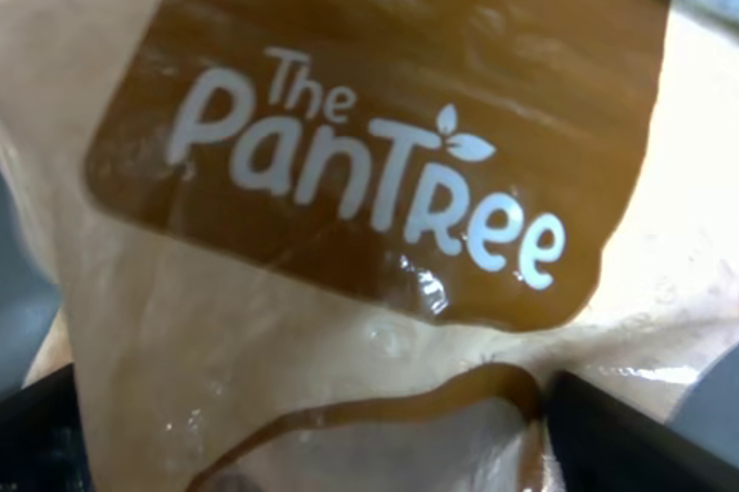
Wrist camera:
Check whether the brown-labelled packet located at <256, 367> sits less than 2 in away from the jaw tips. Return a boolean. True
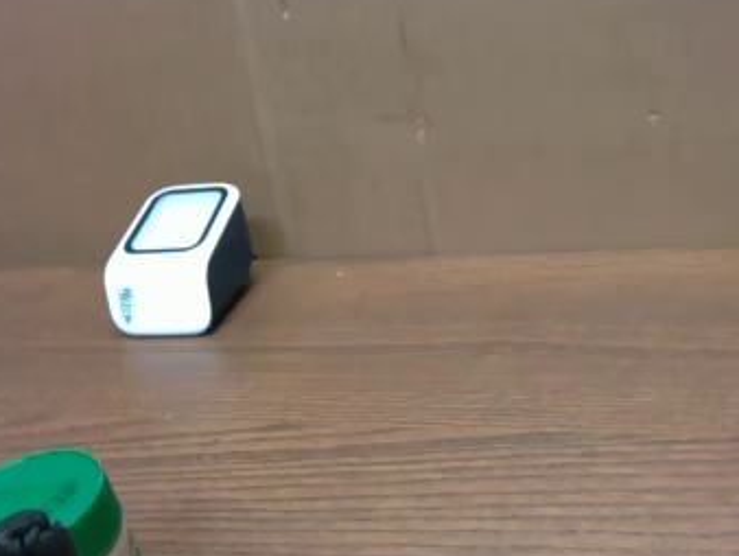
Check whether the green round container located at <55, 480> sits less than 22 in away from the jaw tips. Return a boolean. True
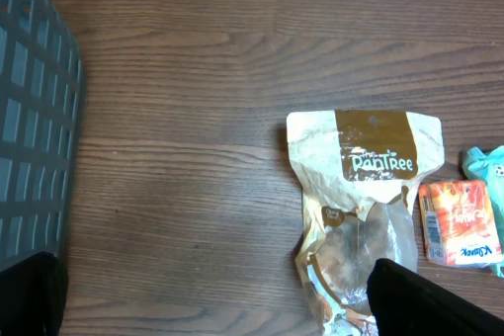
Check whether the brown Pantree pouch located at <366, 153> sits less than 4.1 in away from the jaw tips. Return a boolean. False
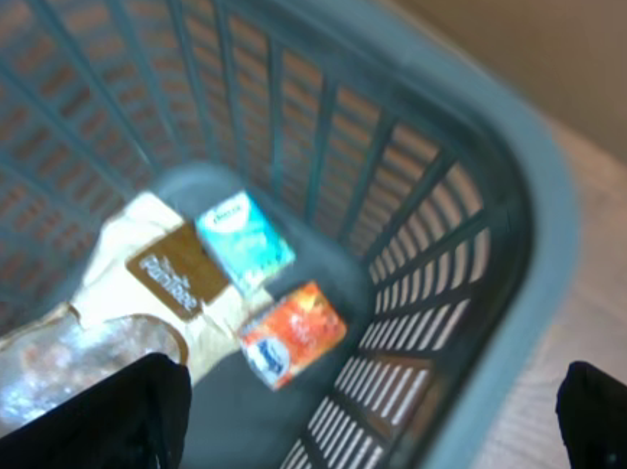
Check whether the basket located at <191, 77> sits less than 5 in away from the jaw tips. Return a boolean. False
